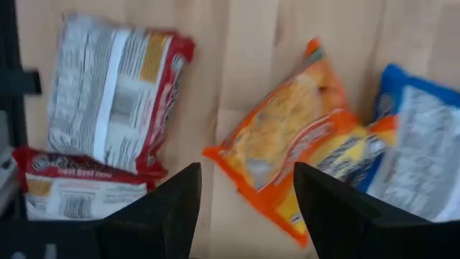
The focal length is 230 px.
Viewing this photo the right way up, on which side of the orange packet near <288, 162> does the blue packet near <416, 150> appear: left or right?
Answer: Right.
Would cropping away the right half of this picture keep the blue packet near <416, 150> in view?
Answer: No.
